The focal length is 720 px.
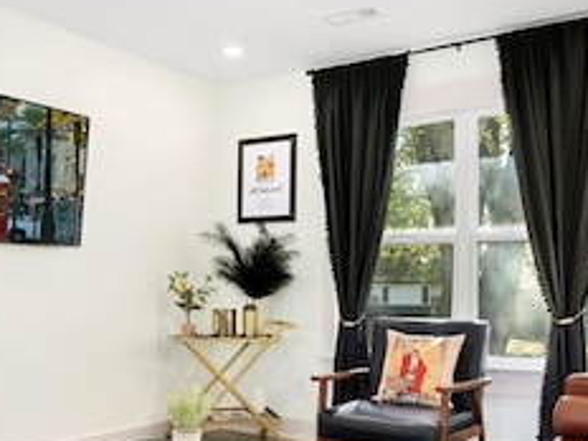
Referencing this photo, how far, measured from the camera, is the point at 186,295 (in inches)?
188

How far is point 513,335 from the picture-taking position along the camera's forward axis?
4260 millimetres

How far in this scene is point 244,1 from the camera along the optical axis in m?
3.90

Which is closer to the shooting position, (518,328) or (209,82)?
(518,328)

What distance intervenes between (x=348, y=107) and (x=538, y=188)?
4.51ft

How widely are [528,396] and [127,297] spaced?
255 cm

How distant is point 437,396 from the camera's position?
12.0 ft

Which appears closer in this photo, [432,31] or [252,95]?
[432,31]

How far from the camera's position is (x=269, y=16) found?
4.10 meters

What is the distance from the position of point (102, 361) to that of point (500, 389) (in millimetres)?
2437

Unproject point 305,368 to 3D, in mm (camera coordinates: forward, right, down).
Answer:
(4872, 80, 1041)

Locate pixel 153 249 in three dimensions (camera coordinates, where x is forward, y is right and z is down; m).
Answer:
(4.83, -0.95, 0.22)

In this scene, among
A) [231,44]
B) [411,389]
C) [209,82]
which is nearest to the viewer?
[411,389]

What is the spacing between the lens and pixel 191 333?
15.1ft

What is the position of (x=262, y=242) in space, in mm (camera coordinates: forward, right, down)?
(4960, -218, 169)

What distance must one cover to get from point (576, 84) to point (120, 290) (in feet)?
9.65

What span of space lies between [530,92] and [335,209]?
136 centimetres

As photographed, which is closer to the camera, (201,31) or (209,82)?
(201,31)

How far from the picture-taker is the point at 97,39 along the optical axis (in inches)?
178

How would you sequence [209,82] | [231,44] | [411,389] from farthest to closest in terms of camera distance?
[209,82] > [231,44] > [411,389]

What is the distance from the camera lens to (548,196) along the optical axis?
3992 mm

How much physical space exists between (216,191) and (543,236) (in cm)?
240

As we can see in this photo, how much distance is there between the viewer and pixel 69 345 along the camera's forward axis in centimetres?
421
